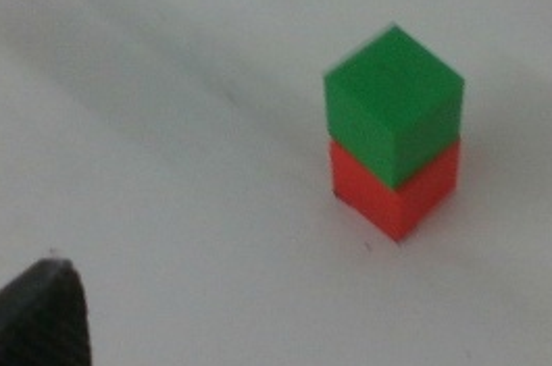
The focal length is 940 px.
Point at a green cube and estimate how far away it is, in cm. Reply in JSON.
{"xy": [390, 90], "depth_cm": 45.4}
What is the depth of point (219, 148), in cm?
55.8
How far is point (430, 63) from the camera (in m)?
0.462
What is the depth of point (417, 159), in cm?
47.6
